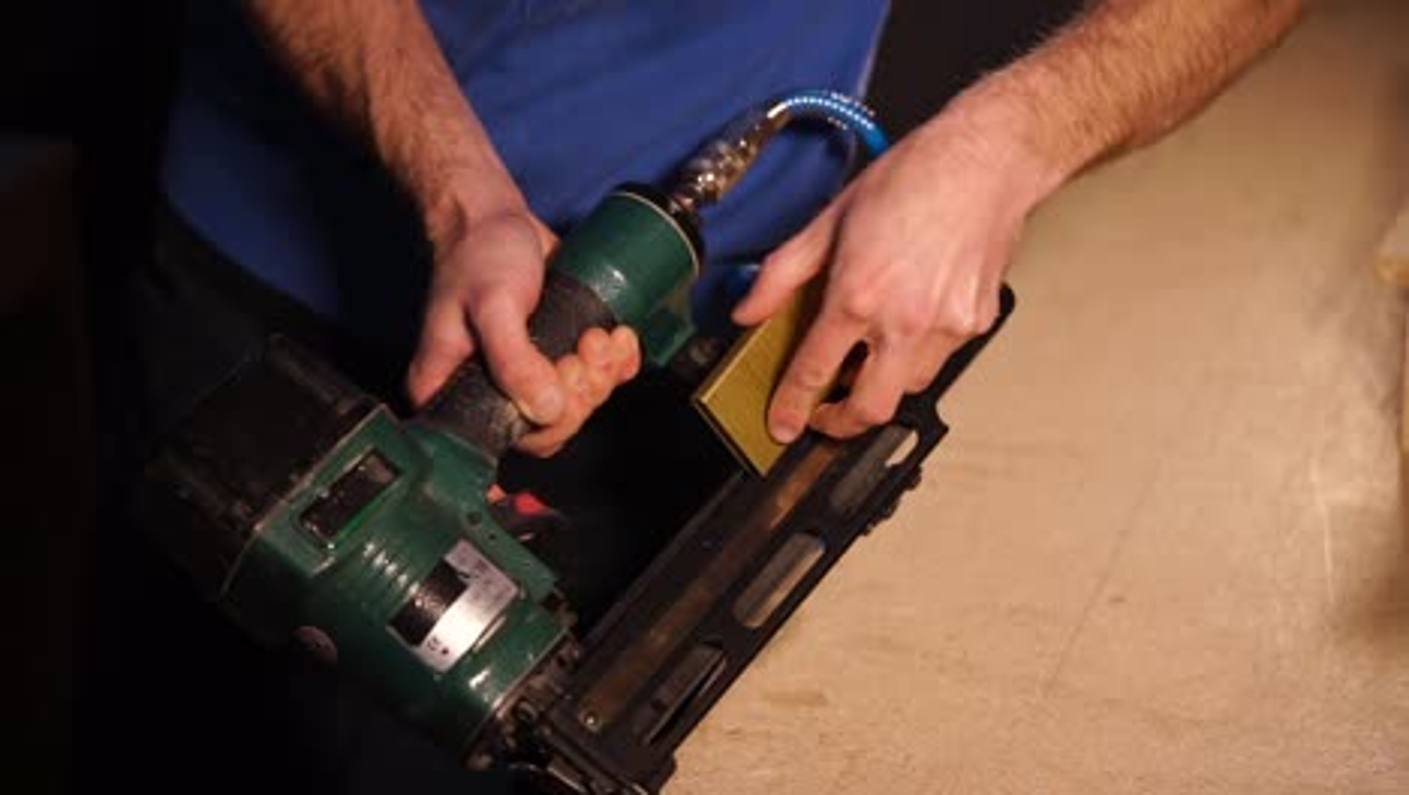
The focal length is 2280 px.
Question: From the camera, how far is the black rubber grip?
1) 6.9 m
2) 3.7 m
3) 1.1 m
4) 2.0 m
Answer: 3

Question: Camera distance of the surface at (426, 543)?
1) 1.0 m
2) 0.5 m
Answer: 1

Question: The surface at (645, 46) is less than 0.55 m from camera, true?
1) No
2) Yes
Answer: 1

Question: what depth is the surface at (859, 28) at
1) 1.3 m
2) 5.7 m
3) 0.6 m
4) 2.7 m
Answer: 1

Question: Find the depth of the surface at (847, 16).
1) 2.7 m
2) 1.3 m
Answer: 2

